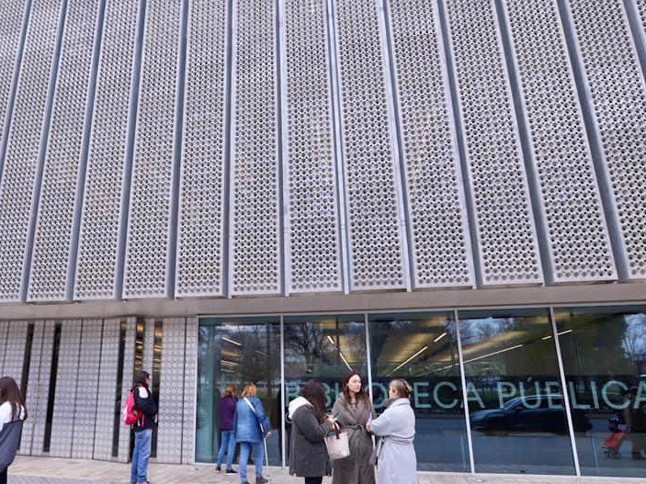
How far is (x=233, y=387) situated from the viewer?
11.6 m

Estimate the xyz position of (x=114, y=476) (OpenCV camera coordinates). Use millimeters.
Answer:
(-4030, 4536, 9892)

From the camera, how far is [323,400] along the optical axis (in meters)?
6.09

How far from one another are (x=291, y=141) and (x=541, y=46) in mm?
5364

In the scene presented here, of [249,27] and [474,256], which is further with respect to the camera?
[249,27]

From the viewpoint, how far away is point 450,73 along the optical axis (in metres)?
11.7

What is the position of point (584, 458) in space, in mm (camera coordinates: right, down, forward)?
(4970, 4198, 11362)

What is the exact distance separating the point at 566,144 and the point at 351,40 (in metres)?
4.91

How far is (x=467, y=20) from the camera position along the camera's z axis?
39.5ft

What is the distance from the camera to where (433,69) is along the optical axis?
1172cm

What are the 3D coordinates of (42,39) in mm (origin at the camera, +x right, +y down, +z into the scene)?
(-7528, -5483, 13343)

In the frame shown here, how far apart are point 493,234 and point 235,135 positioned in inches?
223

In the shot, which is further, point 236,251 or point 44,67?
point 44,67

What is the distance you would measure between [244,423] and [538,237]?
20.8 ft

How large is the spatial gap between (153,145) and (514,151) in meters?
7.58

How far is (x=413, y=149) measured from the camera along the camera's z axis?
36.7 ft

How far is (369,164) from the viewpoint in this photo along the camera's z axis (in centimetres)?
1115

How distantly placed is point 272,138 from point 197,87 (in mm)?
2394

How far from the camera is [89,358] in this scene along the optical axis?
12.4m

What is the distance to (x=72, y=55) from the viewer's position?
13045mm
